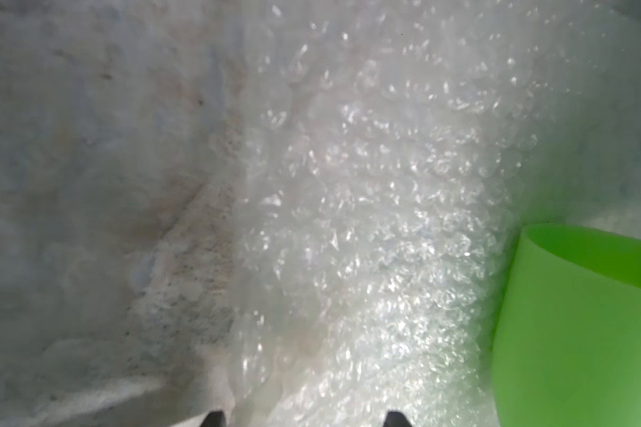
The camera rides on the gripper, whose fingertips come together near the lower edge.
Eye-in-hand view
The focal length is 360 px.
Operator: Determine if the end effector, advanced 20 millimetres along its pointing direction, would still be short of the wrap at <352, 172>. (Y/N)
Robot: Y
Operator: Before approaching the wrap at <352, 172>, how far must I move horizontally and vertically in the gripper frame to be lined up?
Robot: 14 millimetres right, 53 millimetres up
